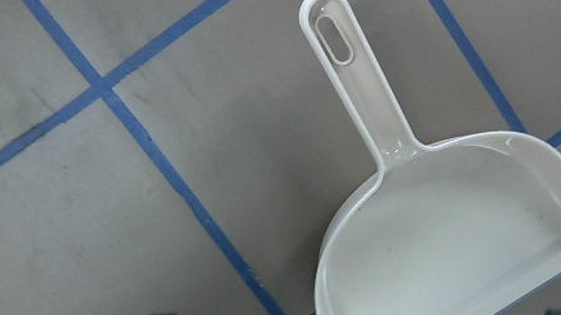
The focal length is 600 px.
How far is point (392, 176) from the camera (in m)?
0.474
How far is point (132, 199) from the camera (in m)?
0.453
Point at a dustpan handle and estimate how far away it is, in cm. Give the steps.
Position in the image: (330, 27)
Opposite edges: (335, 89), (380, 66)
Span in the image = sqrt((380 - 335)**2 + (89 - 66)**2) = 51 px
True span ~ 3.9 cm
Depth = focal length * true span / span in the image = 600 * 3.9 / 51 = 45.9 cm
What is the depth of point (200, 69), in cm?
44.7
